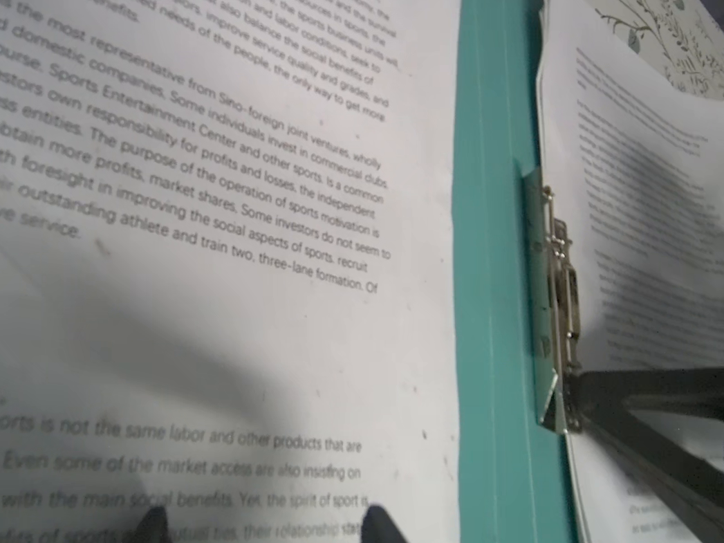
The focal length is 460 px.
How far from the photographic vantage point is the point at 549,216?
8.37 inches

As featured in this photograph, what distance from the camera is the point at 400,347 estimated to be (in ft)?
0.483

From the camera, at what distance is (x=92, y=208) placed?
0.092m

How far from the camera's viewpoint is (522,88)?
0.230 metres

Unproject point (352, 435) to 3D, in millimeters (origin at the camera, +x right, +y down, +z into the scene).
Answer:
(-4, 42, 129)

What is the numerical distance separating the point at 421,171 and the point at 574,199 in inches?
3.78

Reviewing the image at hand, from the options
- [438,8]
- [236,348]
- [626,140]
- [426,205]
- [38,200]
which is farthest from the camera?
[626,140]

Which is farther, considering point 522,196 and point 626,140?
point 626,140

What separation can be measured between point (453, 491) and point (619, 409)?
71 mm

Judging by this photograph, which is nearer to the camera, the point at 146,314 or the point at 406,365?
the point at 146,314

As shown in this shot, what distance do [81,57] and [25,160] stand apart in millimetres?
28

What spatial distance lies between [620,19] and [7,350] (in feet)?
1.272

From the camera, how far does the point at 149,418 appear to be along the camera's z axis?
9.3 cm

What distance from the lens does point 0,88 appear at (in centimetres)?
8.4

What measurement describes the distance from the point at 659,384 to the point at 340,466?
12.3 centimetres

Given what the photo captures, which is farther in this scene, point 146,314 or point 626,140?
point 626,140

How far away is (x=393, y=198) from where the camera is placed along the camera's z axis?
0.158m

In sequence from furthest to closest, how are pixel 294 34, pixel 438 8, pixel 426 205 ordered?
pixel 438 8, pixel 426 205, pixel 294 34

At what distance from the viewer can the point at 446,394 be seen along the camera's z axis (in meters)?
0.156

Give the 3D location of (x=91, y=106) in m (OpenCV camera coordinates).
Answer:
(-0.062, -0.036, 0.096)

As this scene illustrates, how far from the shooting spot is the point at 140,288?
0.097 meters

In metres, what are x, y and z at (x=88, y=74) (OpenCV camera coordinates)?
(-0.063, -0.043, 0.097)

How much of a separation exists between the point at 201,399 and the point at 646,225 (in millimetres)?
260
